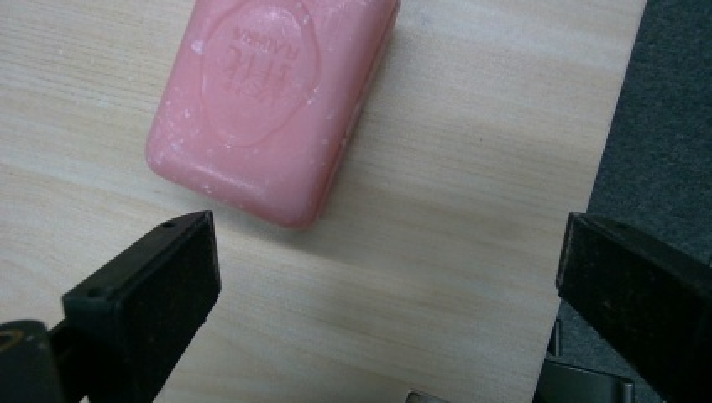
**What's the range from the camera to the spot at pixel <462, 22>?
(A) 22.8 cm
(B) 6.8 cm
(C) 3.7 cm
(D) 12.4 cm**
D

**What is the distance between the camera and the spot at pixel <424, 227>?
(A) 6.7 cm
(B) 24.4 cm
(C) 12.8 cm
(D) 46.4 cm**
C

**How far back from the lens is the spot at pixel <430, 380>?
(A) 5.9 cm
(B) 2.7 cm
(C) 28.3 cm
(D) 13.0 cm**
D

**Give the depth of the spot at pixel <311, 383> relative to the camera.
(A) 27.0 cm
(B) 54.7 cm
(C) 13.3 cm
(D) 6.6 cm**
C

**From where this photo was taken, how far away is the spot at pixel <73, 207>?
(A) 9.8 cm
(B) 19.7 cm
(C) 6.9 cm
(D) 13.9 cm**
D

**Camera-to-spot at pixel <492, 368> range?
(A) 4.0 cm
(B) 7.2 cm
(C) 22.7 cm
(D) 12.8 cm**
D

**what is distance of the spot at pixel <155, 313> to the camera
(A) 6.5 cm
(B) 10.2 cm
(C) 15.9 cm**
A

